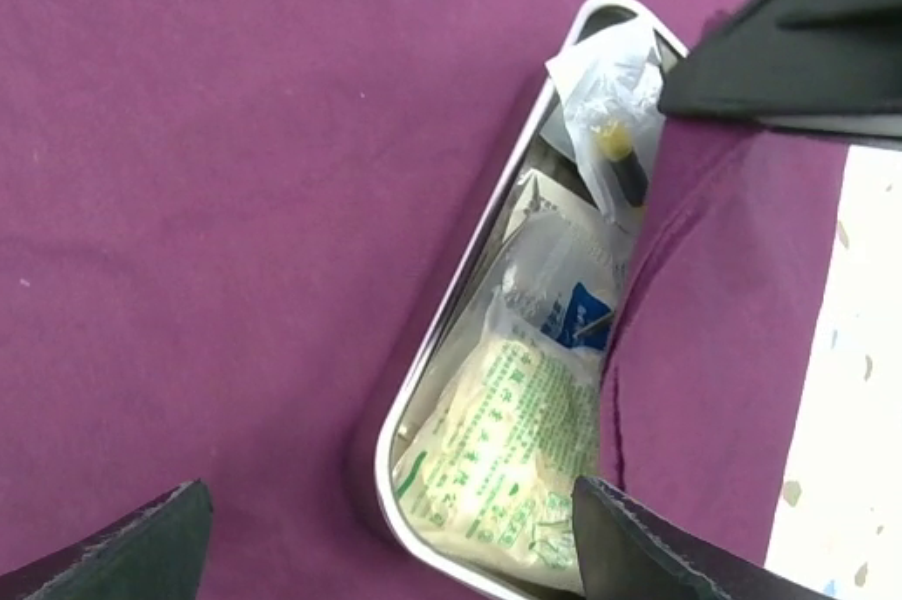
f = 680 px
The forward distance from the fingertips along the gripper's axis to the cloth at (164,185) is 109mm.
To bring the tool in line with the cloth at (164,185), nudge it left.
